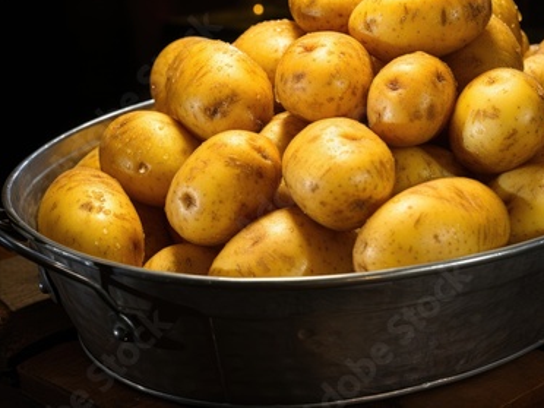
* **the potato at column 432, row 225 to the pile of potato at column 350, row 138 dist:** 71mm
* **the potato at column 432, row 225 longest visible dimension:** 83mm
